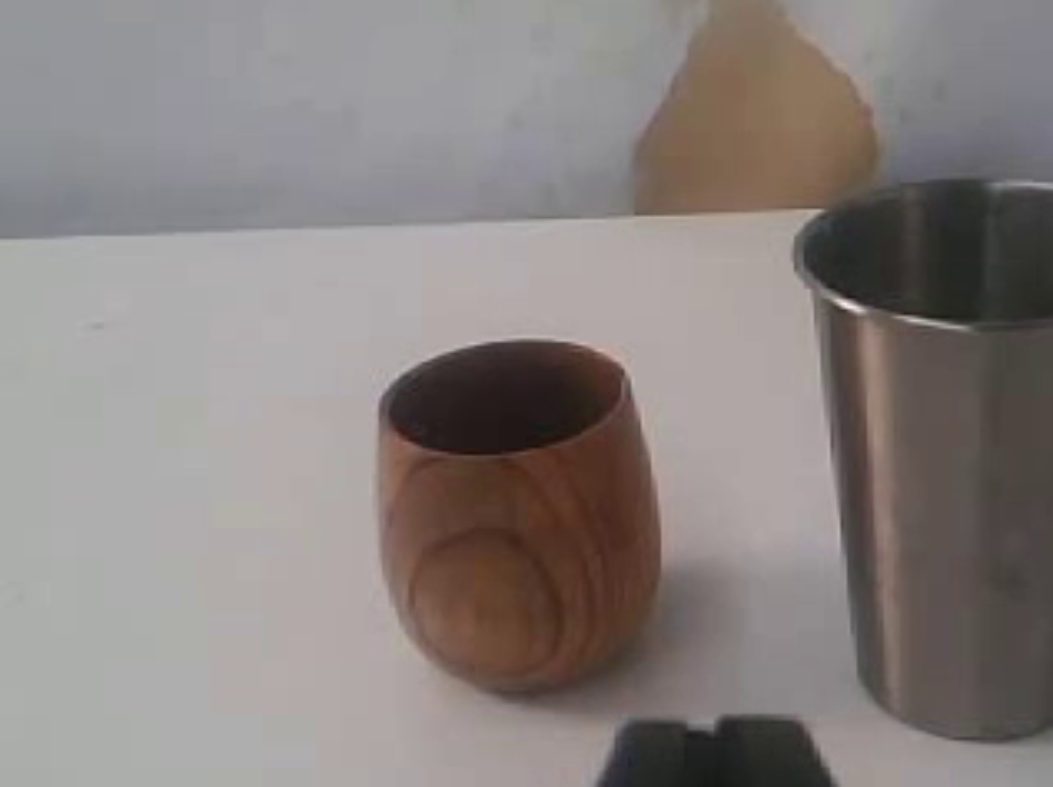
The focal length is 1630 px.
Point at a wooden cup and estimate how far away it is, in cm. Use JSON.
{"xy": [513, 463], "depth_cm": 37.8}
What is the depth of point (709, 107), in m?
0.706
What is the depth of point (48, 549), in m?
0.493
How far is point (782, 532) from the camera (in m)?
0.484
